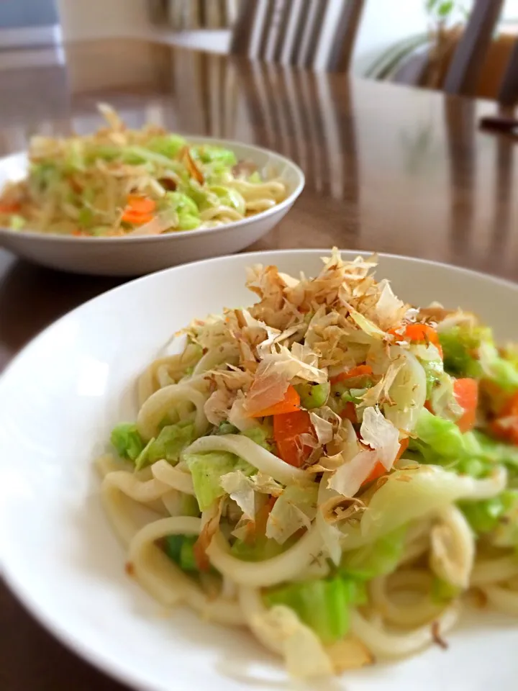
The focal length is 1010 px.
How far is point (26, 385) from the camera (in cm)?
39.9
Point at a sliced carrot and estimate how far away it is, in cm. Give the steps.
Position in the image: (291, 436)
Opposite edges: (291, 412), (292, 465)
Size in pixels = sqrt((292 - 291)^2 + (465 - 412)^2) = 53 px
True size ≈ 2.0 cm
Distance from the camera = focal length * true size / size in pixels = 1010 * 2.0 / 53 = 38.1 cm
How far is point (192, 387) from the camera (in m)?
0.417
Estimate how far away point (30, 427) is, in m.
0.386
